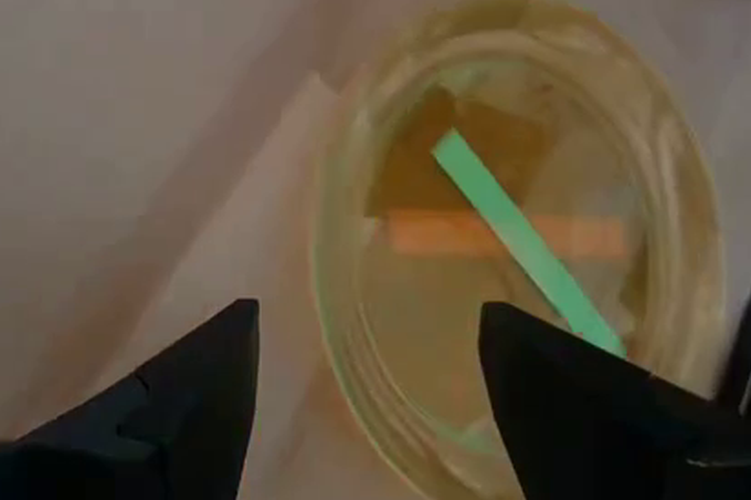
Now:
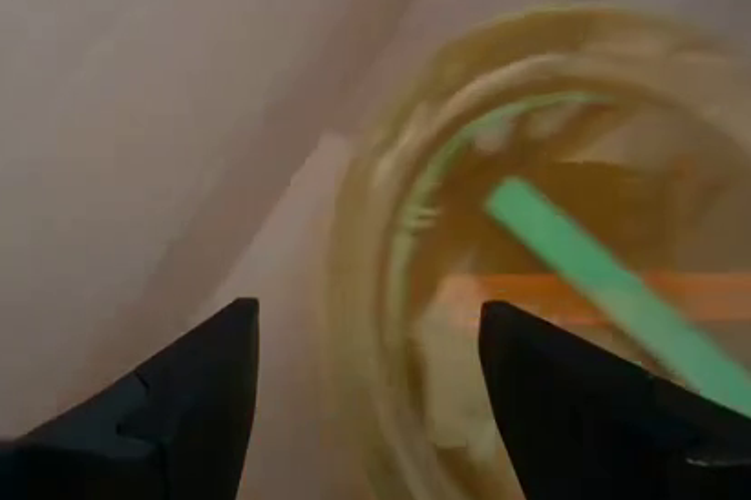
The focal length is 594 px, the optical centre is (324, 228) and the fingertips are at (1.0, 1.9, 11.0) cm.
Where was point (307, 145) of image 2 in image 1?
[296, 82]
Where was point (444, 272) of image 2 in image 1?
[393, 201]
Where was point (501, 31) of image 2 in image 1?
[465, 8]
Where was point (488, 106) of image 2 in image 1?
[444, 66]
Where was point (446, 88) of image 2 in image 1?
[425, 47]
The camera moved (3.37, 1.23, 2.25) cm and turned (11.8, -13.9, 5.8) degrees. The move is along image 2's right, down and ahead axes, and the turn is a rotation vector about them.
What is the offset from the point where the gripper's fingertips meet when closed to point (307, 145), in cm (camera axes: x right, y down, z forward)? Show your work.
In image 1: (296, 82)
Lens distortion: small
With the camera's turn undone = (296, 82) rotated by (-11.8, 13.9, -5.8) degrees = (432, 202)
Disparity in x = 432 − 307 = 125 px
Pixels from centre = 432 − 324 = 108 px
Depth = (focal length × move right − pixels from centre × move ahead) ÷ disparity = (594 × 3.37 − 108 × 2.25) ÷ 125 = (2001.78 − 243) ÷ 125 = 1758.78 ÷ 125 = 14.1 cm
Right of the camera = (x − centre x) × depth ÷ focal length = (307 − 324) × 14.1 ÷ 594 = -0.4 cm
Down from the camera = (y − centre y) × depth ÷ focal length = (145 − 228) × 14.1 ÷ 594 = -2.0 cm
From the fingertips = (right, down, depth) − fingertips = (-0.4, -2.0, 14.1) − (1.0, 1.9, 11.0) = (-1.4, -3.9, 3.1) cm
Would the fingertips close on that exact spot? no
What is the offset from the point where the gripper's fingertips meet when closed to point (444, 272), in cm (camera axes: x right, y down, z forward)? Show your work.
In image 1: (393, 201)
Lens distortion: small
With the camera's turn undone = (393, 201) rotated by (-11.8, 13.9, -5.8) degrees = (551, 312)
Disparity in x = 551 − 444 = 107 px
Pixels from centre = 551 − 324 = 227 px
Depth = (focal length × move right − pixels from centre × move ahead) ÷ disparity = (594 × 3.37 − 227 × 2.25) ÷ 107 = (2001.78 − 510.75) ÷ 107 = 1491.03 ÷ 107 = 13.9 cm
Right of the camera = (x − centre x) × depth ÷ focal length = (444 − 324) × 13.9 ÷ 594 = 2.8 cm
Down from the camera = (y − centre y) × depth ÷ focal length = (272 − 228) × 13.9 ÷ 594 = 1.0 cm
From the fingertips = (right, down, depth) − fingertips = (2.8, 1.0, 13.9) − (1.0, 1.9, 11.0) = (1.8, -0.9, 2.9) cm
Would the fingertips close on that exact spot? no
